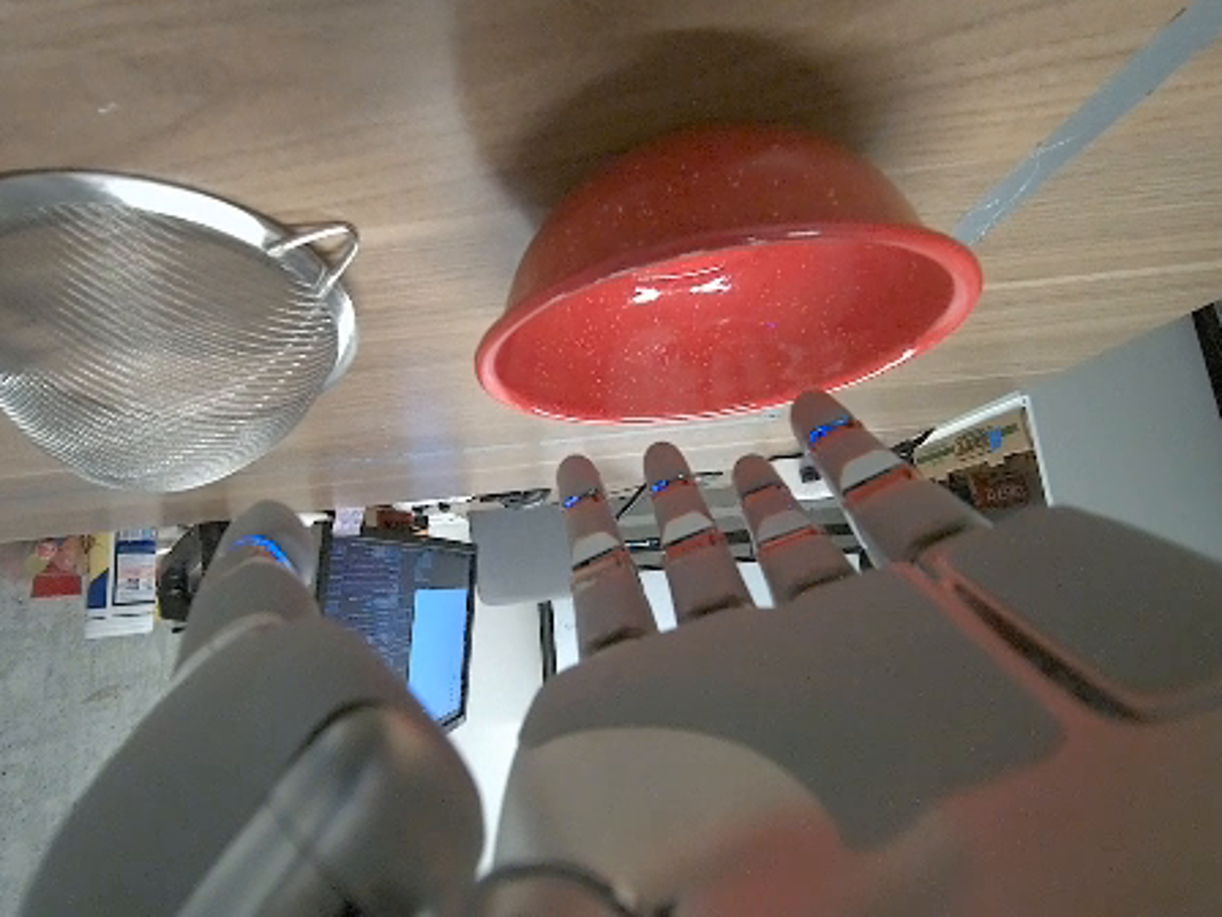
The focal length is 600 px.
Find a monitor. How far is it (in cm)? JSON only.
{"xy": [391, 577], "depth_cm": 104.1}
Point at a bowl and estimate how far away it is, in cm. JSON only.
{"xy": [737, 277], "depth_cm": 26.2}
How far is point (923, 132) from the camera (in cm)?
19.6
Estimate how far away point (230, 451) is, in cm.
24.0
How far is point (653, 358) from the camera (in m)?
0.28
